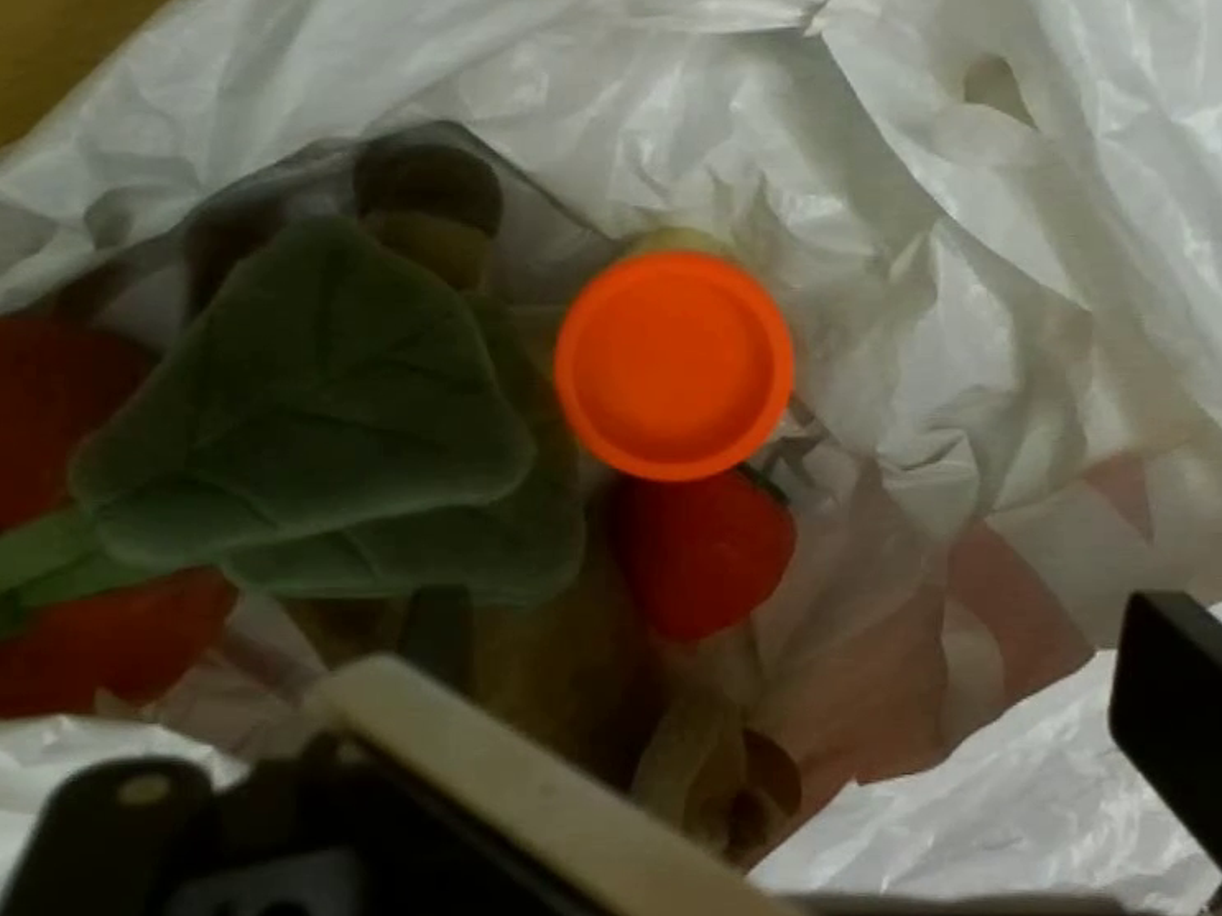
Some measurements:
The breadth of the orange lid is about five centimetres.
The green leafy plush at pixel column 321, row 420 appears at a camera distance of twenty-one centimetres.
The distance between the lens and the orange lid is twenty-six centimetres.
